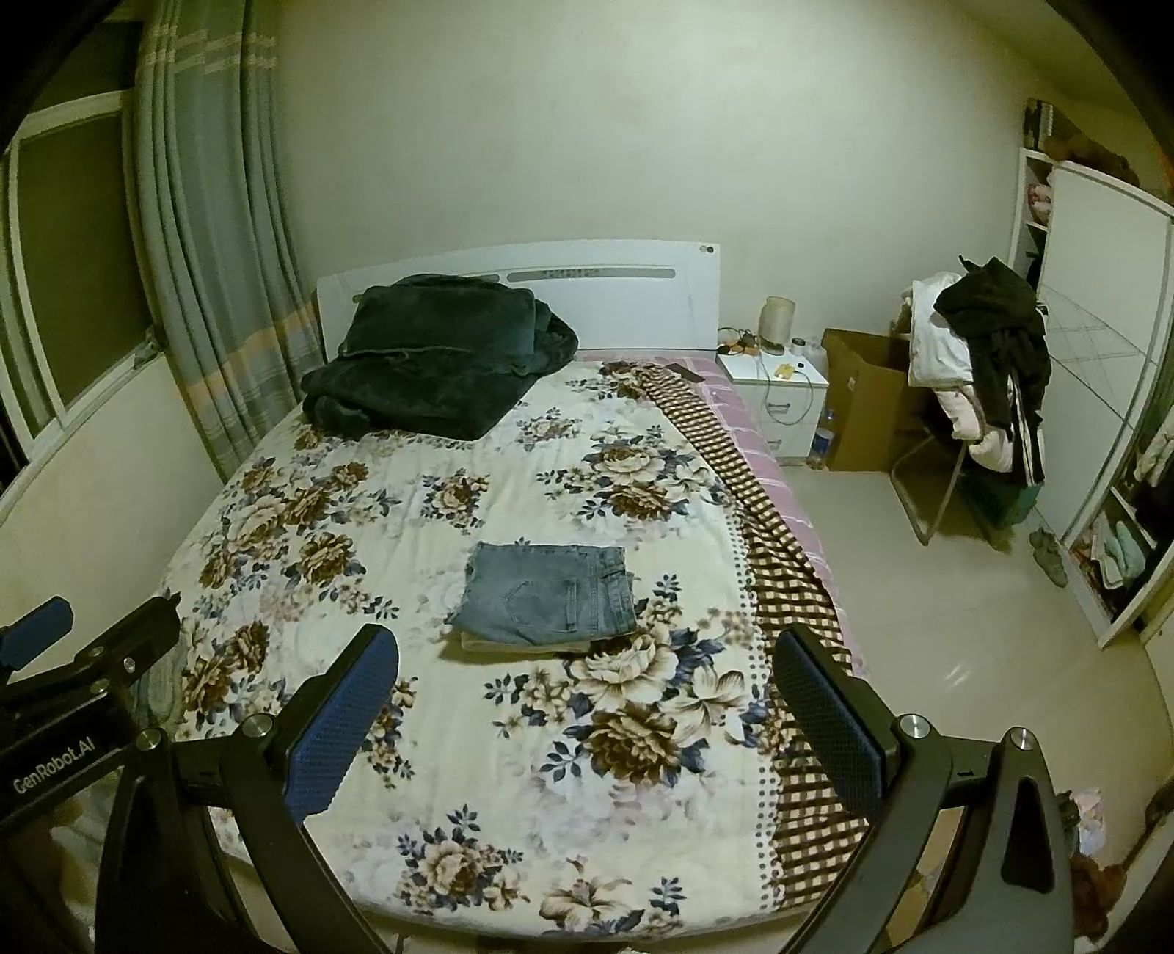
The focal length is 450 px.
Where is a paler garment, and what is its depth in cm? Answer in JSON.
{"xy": [527, 597], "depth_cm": 91.6}
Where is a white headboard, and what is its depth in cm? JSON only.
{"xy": [625, 293], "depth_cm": 195.1}
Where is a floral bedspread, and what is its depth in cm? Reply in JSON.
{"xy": [585, 793], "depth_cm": 67.0}
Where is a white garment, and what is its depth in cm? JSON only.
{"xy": [939, 352], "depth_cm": 139.1}
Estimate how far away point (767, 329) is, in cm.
206.9
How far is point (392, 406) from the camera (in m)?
1.483
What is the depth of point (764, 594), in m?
0.956
